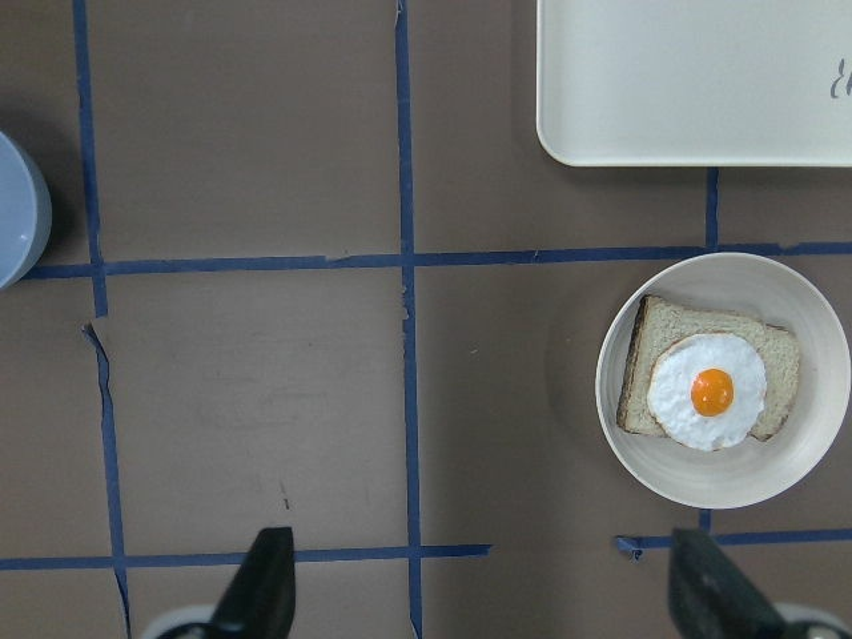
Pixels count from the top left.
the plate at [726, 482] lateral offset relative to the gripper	right by 22.1 cm
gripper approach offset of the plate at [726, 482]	32.3 cm
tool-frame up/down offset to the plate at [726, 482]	down by 10.8 cm
